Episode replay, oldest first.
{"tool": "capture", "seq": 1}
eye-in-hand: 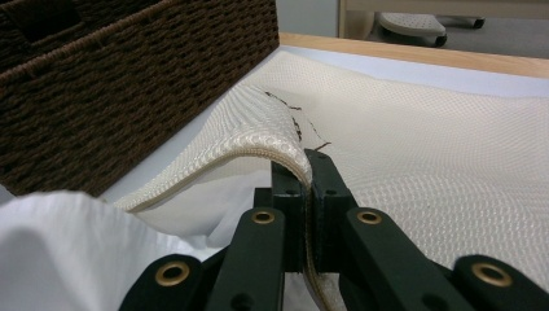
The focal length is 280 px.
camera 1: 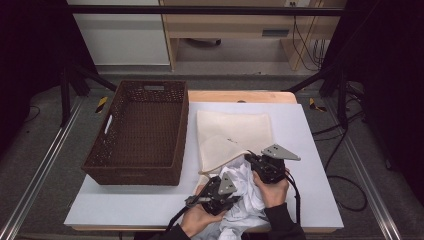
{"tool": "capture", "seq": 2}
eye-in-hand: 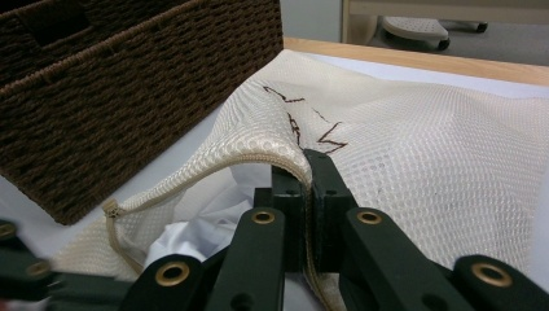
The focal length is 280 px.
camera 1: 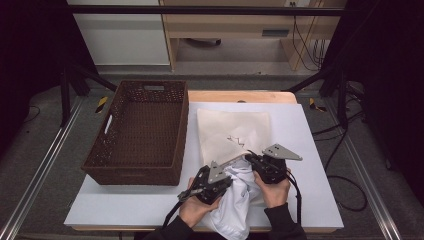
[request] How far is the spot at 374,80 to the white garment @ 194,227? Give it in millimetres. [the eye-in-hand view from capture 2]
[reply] 261 mm
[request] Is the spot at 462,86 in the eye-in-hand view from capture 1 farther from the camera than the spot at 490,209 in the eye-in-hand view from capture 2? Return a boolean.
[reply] true
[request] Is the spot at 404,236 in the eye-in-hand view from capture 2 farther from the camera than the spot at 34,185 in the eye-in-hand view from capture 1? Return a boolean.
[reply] false
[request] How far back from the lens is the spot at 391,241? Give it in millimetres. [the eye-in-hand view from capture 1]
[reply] 62 mm
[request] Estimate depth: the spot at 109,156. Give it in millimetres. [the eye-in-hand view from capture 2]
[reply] 253 mm
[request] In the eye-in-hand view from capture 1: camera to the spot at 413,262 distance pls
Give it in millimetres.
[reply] 56 mm
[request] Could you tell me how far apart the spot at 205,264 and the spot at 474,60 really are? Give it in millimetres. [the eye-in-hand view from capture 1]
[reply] 440 mm
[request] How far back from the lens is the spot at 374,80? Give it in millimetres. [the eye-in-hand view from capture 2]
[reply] 307 mm
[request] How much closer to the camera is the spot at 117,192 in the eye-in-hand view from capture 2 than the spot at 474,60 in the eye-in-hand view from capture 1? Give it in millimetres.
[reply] 99 mm
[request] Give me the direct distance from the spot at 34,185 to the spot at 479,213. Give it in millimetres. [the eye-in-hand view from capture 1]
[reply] 324 mm
